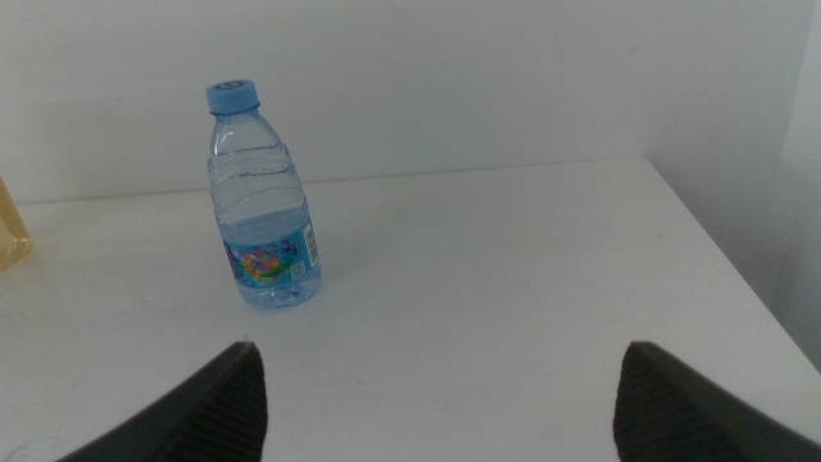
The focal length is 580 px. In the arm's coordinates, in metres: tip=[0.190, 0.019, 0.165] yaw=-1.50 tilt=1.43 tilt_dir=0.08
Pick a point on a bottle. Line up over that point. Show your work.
Bottle: at (261, 203)
Spot straight below the gripper: below the picture
Error right in the picture ~ -0.119 m
Error up in the picture ~ 0.280 m
Picture right, in the arm's axes = (cos(yaw), sin(yaw)) = (cos(-1.50), sin(-1.50)) = (0.071, -0.997)
Picture up, in the arm's axes = (-sin(yaw), cos(yaw)) = (0.997, 0.071)
Move = error right * picture right + error up * picture up = -0.119 * (0.071, -0.997) + 0.280 * (0.997, 0.071) = (0.271, 0.139) m
New position = tip + move = (0.190, 0.019) + (0.271, 0.139) = (0.461, 0.158) m
Length of the move = sqrt(0.271**2 + 0.139**2) = 0.305 m
Lined up to begin with (within 0.02 m)? 0.305 >= 0.02, so no
